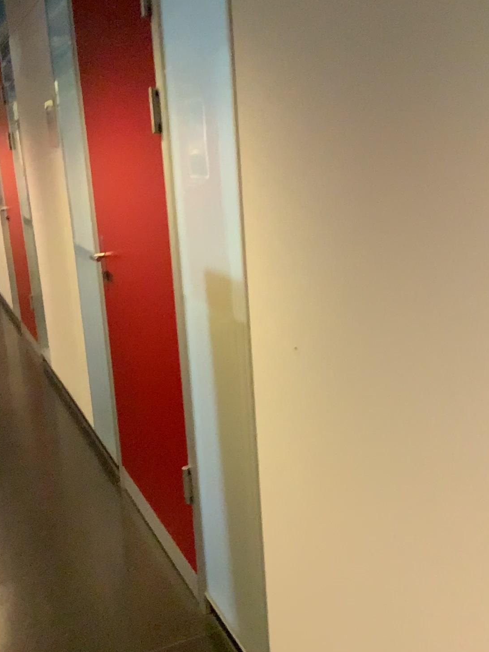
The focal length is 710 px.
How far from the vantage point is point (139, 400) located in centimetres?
271

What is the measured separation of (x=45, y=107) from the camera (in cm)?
363

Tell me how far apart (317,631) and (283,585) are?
0.16m

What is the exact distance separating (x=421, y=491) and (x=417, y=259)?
36 centimetres

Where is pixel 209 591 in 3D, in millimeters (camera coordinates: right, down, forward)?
(-113, 853, 2324)

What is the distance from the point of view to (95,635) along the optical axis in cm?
221

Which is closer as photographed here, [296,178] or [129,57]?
[296,178]

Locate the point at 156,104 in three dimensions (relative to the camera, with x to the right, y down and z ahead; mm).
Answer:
(-255, -637, 2031)

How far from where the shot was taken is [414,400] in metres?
1.09

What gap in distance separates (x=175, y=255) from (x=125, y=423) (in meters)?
1.07

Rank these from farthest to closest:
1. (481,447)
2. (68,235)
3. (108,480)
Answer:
1. (68,235)
2. (108,480)
3. (481,447)

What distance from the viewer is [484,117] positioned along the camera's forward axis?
2.82 feet

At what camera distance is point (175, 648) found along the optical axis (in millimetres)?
2137

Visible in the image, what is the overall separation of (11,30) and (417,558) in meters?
3.29

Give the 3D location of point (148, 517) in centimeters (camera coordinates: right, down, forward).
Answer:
(-37, 75, 282)

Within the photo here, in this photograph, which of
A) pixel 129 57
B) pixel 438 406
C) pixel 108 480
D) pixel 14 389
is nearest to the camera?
pixel 438 406

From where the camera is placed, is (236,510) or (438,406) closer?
(438,406)

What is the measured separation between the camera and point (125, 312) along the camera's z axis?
109 inches

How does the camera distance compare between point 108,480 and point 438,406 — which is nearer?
point 438,406

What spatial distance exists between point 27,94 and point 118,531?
7.52 ft

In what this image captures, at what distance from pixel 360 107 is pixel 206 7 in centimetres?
70

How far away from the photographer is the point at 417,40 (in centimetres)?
95

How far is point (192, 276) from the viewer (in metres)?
1.98
